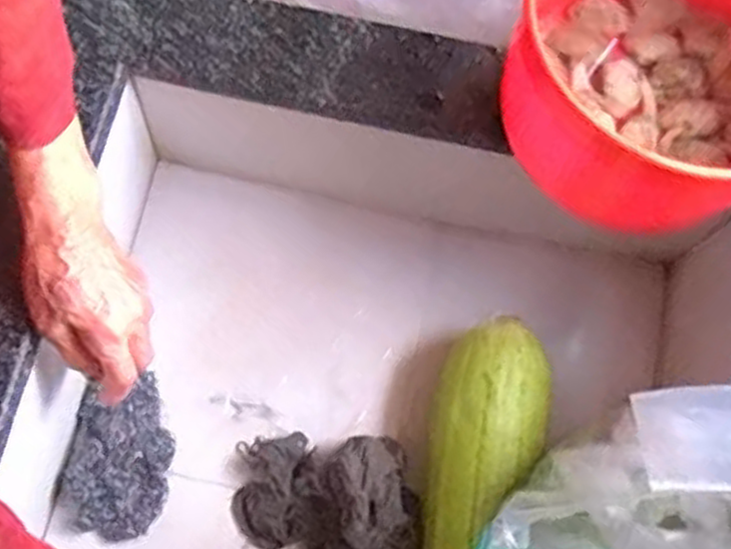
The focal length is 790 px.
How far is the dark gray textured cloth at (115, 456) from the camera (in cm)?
63.4
